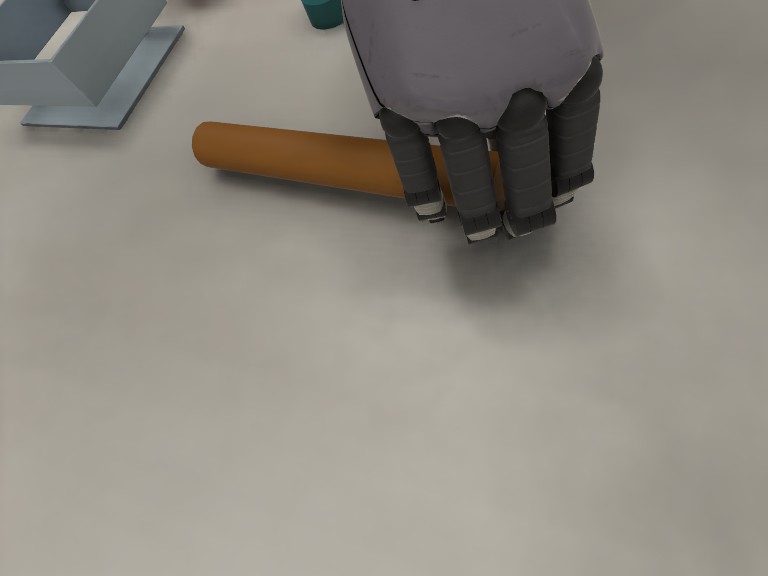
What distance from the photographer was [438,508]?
0.658 ft

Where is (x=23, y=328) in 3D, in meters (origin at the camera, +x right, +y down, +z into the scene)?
(-0.236, 0.027, 0.313)

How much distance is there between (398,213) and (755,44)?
0.216 m

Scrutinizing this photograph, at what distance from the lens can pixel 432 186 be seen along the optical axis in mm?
190

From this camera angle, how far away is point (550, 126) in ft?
0.570

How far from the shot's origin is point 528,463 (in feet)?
0.653

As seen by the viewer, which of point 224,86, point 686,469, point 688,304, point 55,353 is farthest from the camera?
point 224,86

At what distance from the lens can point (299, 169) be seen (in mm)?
279

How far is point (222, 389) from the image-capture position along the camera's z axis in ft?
0.831

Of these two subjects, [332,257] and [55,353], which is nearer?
[332,257]

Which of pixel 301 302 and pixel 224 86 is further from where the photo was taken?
pixel 224 86

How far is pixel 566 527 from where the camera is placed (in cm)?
18.6

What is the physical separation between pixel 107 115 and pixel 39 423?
9.85 inches

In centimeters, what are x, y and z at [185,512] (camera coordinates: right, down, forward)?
(-9.5, 10.7, 22.8)

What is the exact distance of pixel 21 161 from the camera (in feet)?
1.318

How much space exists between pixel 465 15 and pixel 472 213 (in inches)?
2.69

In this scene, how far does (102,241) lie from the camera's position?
330mm

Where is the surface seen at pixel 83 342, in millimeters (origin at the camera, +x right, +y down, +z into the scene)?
(-185, 34, 294)

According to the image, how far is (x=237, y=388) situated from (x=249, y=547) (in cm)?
7.5

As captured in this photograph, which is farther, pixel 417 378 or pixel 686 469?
pixel 417 378

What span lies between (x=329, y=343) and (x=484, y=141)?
0.429 ft

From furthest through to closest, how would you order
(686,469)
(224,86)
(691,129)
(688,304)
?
(224,86)
(691,129)
(688,304)
(686,469)

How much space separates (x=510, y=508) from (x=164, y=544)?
16.0cm
